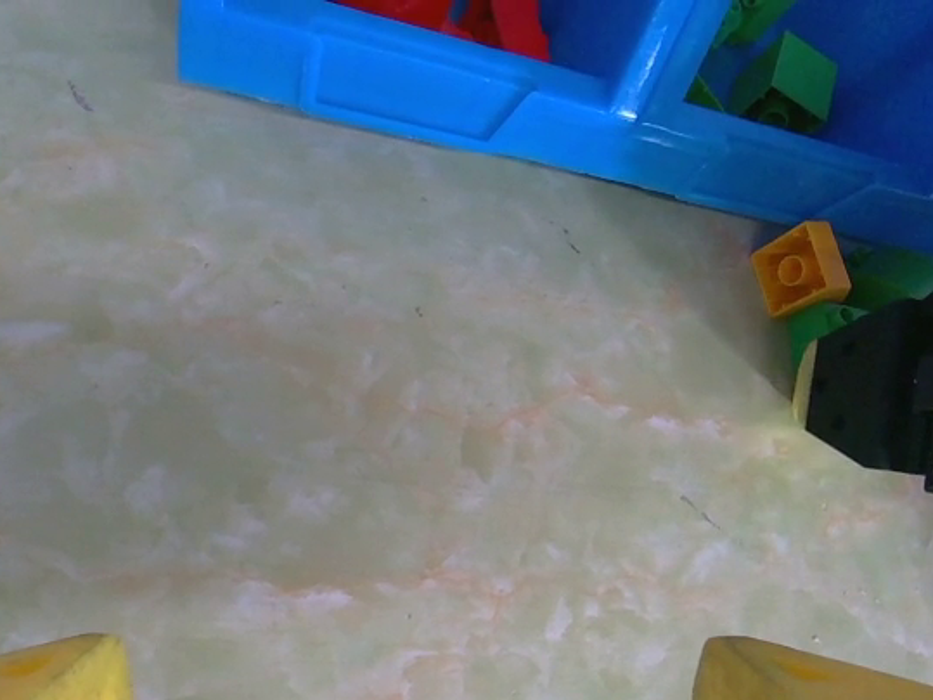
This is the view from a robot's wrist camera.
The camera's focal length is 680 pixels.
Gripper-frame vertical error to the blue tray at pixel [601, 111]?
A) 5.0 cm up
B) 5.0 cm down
A)
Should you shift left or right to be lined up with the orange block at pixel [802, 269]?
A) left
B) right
B)
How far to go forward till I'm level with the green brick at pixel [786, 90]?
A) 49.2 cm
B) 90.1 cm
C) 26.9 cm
C)
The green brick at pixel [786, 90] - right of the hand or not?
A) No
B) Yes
B)
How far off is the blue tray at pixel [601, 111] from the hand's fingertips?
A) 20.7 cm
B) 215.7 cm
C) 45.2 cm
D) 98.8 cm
A)
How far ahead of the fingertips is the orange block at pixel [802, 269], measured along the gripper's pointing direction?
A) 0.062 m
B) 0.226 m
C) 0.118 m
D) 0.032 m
B)
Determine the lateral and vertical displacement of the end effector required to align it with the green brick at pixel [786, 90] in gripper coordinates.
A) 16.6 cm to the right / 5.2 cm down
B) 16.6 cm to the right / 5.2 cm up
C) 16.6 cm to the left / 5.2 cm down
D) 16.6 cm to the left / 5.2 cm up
B)
